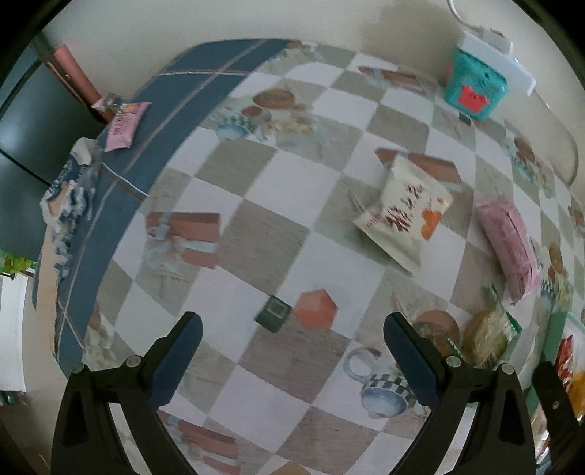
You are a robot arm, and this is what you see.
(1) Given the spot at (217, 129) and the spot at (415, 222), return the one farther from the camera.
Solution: The spot at (217, 129)
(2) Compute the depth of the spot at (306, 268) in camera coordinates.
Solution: 171 mm
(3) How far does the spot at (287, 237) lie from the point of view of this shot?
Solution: 178 mm
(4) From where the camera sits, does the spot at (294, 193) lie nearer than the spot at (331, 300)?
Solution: No
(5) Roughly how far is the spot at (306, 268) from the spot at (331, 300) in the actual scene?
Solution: 32 mm
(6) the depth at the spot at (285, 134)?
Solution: 206 mm
